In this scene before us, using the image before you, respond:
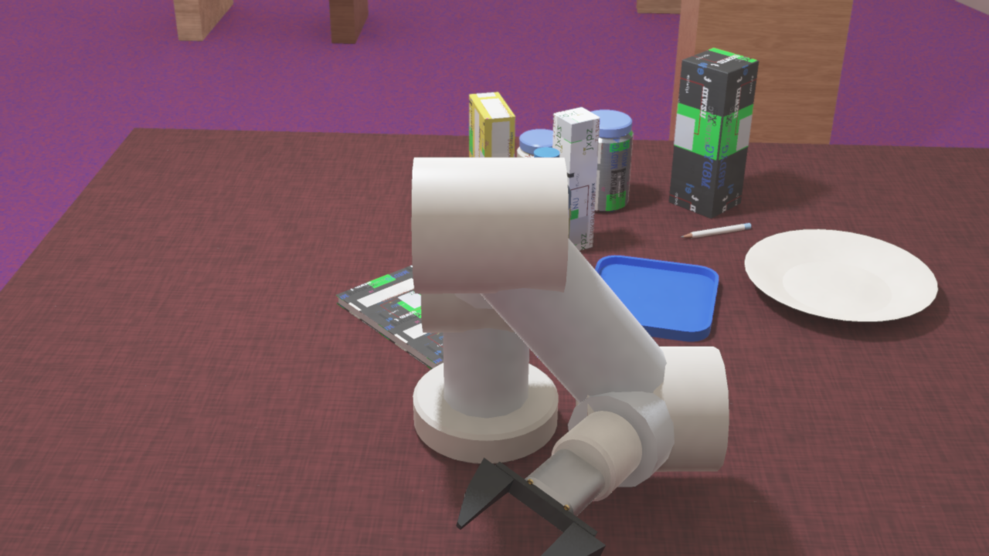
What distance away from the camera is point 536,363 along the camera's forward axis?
123.8 centimetres

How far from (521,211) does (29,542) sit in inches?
20.54

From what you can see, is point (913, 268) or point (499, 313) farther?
point (913, 268)

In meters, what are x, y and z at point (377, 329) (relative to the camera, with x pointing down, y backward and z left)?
(0.058, -1.291, 0.132)

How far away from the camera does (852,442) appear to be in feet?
3.69

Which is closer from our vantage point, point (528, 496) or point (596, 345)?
point (528, 496)

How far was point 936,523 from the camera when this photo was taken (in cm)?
102.3

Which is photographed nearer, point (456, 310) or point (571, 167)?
point (456, 310)

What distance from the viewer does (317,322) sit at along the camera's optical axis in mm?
1307

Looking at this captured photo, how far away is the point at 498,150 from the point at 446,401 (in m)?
0.41

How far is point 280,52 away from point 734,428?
337.6 centimetres

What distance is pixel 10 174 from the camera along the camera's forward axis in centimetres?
325.8

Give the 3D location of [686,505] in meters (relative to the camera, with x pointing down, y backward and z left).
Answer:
(0.206, -1.040, -0.174)

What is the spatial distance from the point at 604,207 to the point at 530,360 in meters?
0.37

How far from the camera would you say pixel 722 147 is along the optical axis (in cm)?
149.8

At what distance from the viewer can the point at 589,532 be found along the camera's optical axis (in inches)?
33.31

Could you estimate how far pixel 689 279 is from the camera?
1.39m
